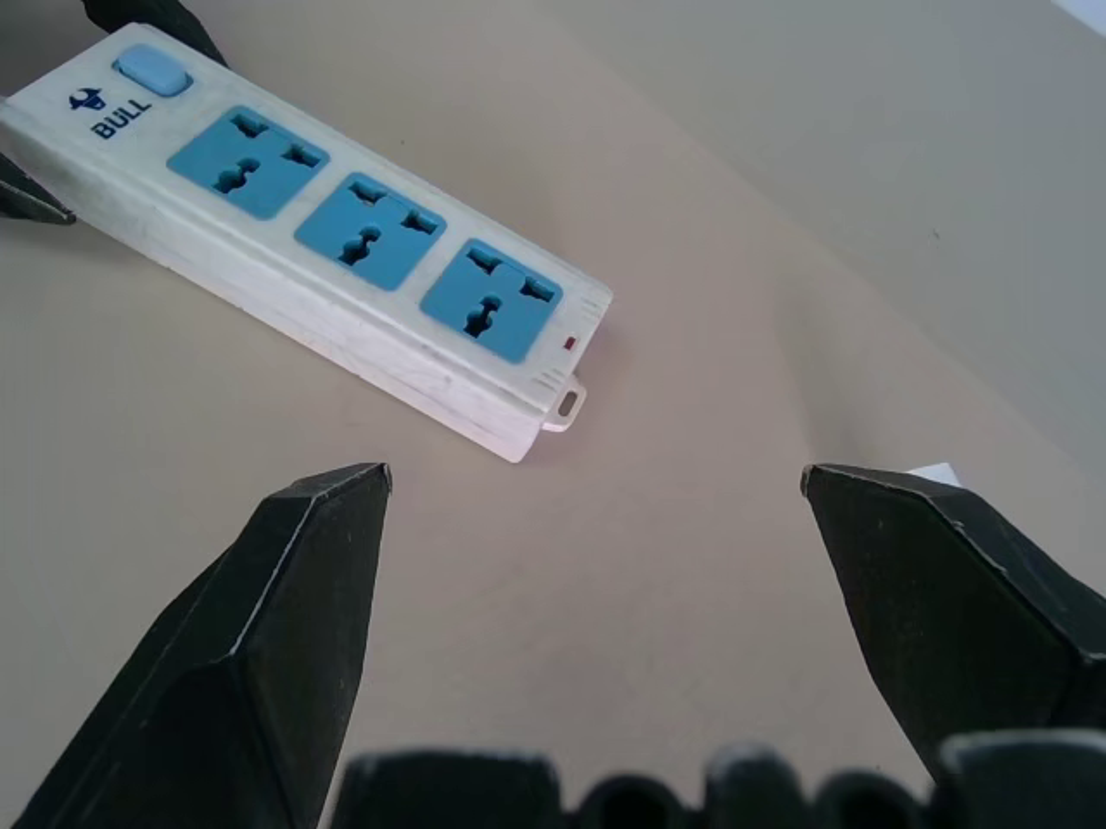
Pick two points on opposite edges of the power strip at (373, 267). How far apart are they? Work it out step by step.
Real size ≈ 18.5 cm
Opposite edges: (39, 79), (581, 385)
Size in the image = √((581 - 39)² + (385 - 79)²) = 622 px
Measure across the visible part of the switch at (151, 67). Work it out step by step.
Real size ≈ 2.1 cm
Opposite edges: (125, 52), (186, 88)
Size in the image = √((186 - 125)² + (88 - 52)²) = 71 px
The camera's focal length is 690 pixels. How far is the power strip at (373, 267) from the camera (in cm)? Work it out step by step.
Distance = focal length × real size / size in the image = 690 × 18.5 / 622 = 20.5 cm
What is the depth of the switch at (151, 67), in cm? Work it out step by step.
Distance = focal length × real size / size in the image = 690 × 2.1 / 71 = 20.4 cm
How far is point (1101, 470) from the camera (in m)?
0.33
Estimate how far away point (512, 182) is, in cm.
28.5
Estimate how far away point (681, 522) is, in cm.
23.9
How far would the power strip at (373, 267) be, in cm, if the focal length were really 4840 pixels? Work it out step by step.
Distance = focal length × real size / size in the image = 4840 × 18.5 / 622 = 144.0 cm
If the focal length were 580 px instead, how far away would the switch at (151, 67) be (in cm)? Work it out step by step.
Distance = focal length × real size / size in the image = 580 × 2.1 / 71 = 17.2 cm
